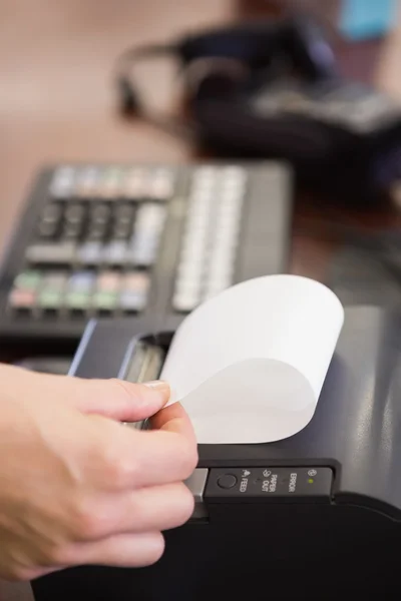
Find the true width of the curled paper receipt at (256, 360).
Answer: Best guess: 79 mm.
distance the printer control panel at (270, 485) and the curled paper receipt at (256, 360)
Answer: My estimate is 62 mm.
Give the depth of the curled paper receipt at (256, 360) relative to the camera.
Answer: Its depth is about 618 mm.
